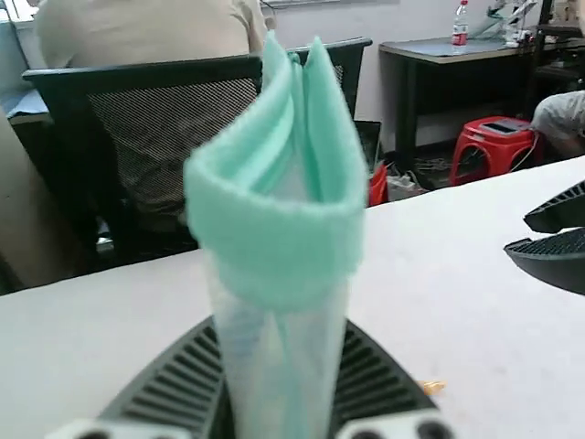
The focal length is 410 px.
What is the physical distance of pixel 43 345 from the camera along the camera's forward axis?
408mm

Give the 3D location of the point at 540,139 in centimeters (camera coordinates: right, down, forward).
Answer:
(98.4, -32.3, 164.9)

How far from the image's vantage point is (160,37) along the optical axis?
2.476 feet

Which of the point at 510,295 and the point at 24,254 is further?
the point at 24,254

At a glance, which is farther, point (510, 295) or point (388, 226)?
point (388, 226)

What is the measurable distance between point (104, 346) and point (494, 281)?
15.68 inches

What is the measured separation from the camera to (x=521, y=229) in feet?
1.682

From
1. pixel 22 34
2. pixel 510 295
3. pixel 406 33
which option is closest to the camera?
pixel 510 295

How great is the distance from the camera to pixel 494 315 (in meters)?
0.388

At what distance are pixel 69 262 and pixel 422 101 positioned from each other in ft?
5.807

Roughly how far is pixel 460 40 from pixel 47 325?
207.3cm

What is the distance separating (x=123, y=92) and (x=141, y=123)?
0.177ft

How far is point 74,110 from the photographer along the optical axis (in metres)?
0.558

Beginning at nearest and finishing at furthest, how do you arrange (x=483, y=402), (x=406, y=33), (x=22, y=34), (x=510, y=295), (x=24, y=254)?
(x=483, y=402) < (x=510, y=295) < (x=24, y=254) < (x=22, y=34) < (x=406, y=33)

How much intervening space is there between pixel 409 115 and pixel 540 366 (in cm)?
190.4

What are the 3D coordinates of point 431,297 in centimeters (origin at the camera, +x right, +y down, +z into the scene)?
(14.0, 7.8, 41.9)

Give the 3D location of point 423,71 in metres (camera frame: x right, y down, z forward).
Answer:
(0.656, -0.751, 2.089)

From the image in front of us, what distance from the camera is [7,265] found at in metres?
1.010

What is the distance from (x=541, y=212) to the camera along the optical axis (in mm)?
219

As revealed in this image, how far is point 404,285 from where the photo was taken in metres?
0.438

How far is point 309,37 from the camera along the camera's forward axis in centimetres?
195.3

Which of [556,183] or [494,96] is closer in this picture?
[556,183]

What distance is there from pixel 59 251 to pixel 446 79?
190.4cm
